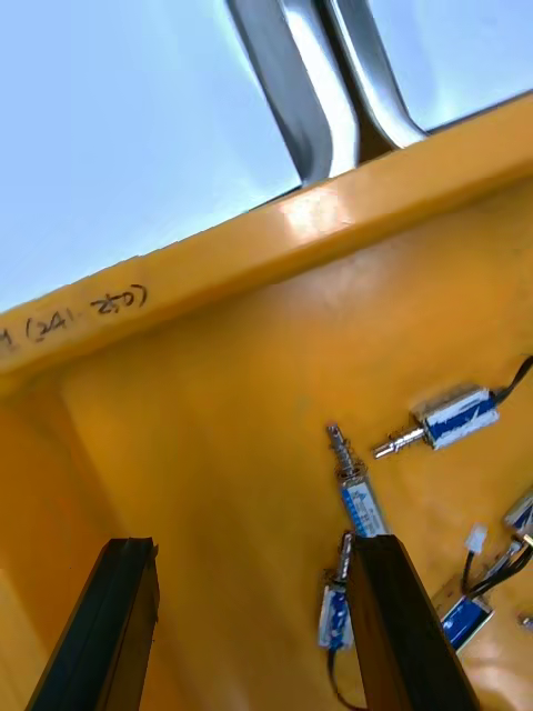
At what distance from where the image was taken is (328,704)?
0.688 feet

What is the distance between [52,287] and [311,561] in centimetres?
17.2

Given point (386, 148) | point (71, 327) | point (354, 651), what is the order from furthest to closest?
1. point (354, 651)
2. point (386, 148)
3. point (71, 327)

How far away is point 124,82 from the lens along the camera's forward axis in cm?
18.3

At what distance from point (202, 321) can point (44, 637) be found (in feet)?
0.41

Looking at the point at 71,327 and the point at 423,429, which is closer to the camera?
the point at 71,327

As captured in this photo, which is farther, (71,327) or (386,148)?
(386,148)

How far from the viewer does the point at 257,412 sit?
0.20 metres

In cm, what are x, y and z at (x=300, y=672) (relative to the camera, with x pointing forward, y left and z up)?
(20.8, -2.2, -15.9)

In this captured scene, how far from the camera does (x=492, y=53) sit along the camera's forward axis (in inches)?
6.87

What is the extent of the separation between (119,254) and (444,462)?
0.17 meters

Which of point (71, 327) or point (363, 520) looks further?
point (363, 520)

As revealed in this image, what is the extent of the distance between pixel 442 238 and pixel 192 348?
0.12m

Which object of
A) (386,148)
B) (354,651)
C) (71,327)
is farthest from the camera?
(354,651)

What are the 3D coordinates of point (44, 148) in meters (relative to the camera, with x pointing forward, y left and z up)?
(0.187, 0.091, 0.085)

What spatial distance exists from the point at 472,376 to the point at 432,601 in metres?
0.11

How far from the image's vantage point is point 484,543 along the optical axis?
7.79 inches

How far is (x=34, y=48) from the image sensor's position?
182mm

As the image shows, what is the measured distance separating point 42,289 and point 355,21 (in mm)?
172

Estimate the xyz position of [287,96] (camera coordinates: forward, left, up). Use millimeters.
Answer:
(180, -13, 103)

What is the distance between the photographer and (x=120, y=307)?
4.94 inches

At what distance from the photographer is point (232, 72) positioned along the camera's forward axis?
0.18 metres

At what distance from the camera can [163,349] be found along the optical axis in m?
0.19
